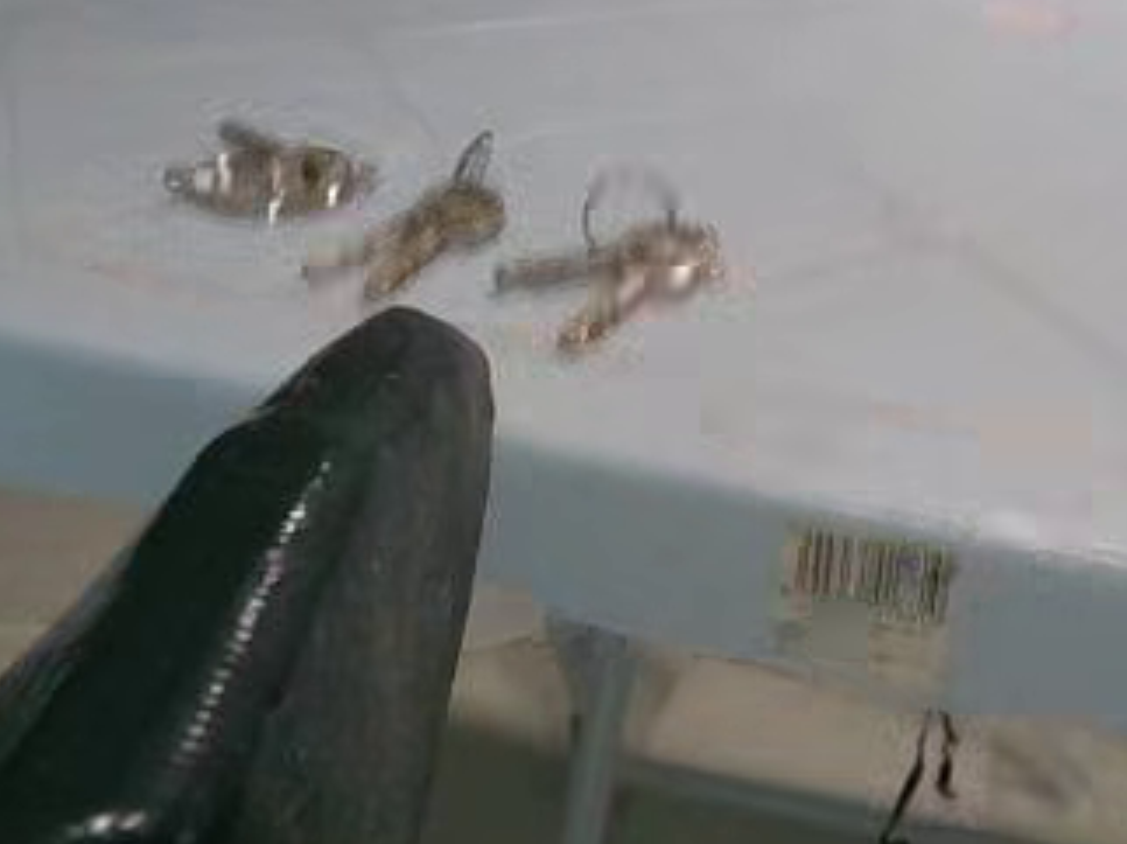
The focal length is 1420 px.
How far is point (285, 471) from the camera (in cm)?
7.3
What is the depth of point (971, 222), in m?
0.36
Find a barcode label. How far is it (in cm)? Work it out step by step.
Pixel: (883, 576)
Edge pixels: (790, 566), (945, 592)
Size in the image = √((945 - 790)² + (592 - 566)²) = 157 px
Real size ≈ 2.8 cm
Depth = focal length · real size / size in the image = 1420 · 2.8 / 157 = 25.3 cm
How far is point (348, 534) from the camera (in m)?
0.07
